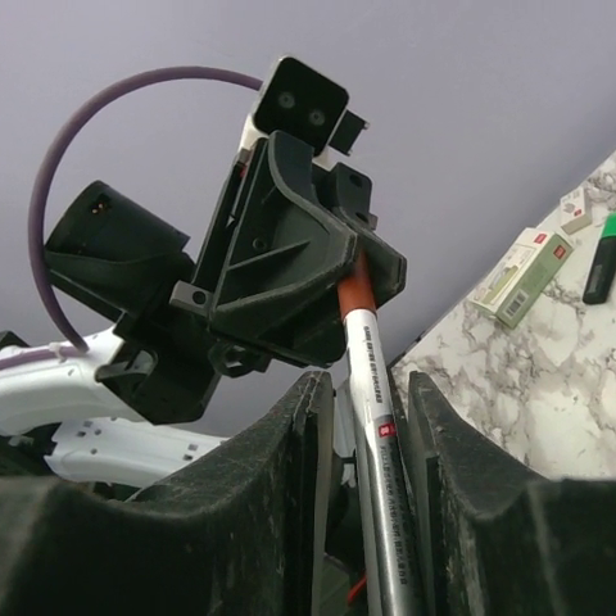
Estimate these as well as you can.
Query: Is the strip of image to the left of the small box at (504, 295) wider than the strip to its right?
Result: Yes.
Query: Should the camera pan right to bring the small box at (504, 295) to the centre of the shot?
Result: Yes.
